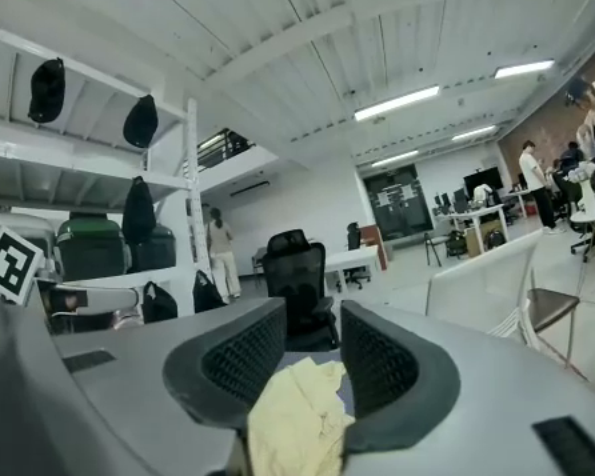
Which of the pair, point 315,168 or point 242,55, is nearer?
point 242,55

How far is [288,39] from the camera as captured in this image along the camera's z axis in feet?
4.210

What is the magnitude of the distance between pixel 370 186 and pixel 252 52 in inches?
151.41

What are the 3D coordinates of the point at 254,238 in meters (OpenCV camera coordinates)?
(-0.976, 0.011, 4.544)

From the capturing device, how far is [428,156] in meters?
3.981

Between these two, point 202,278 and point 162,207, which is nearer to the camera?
point 202,278

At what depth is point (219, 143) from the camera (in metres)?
3.859

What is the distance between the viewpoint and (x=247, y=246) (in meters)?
4.596

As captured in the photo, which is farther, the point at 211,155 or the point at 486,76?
the point at 211,155

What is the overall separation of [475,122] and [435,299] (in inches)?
214.48

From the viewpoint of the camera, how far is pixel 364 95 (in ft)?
7.955

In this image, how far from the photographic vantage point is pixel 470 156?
12.083 ft

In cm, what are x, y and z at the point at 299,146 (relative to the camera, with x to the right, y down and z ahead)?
(2.2, -173.3, 355.0)

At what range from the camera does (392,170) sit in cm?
429.6

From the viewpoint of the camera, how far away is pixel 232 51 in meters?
1.438

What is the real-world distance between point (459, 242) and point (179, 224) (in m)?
4.151

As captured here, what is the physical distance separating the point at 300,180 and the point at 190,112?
333.0 centimetres
